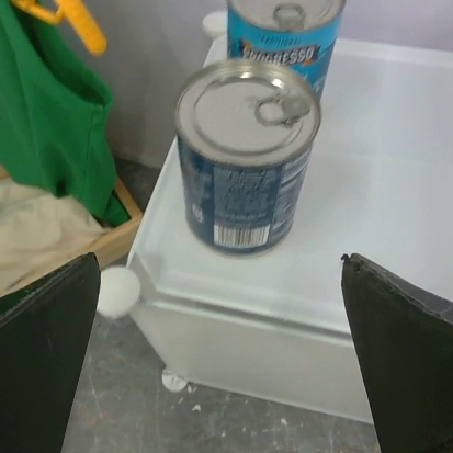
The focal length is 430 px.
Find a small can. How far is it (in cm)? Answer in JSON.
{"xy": [247, 113], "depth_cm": 24.5}
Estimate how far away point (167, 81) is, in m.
0.581
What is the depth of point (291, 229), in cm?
32.6
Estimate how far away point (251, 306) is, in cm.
29.3
